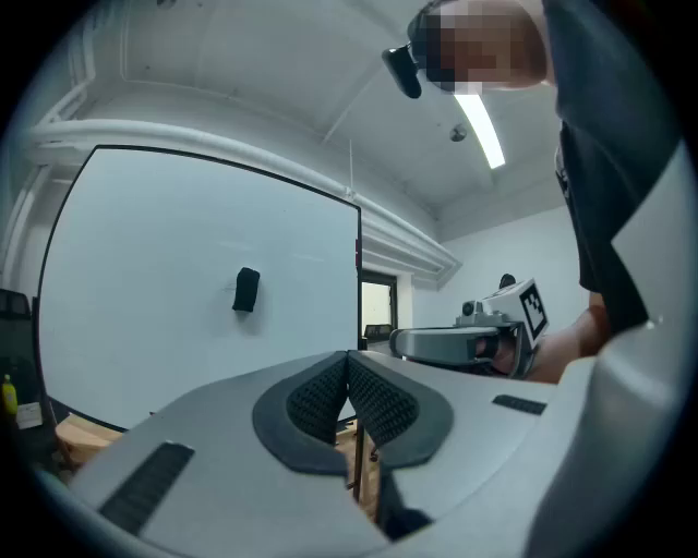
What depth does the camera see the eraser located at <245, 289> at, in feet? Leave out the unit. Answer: 1.3
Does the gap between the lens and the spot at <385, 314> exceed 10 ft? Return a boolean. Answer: false
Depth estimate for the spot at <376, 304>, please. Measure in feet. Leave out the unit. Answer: 7.6
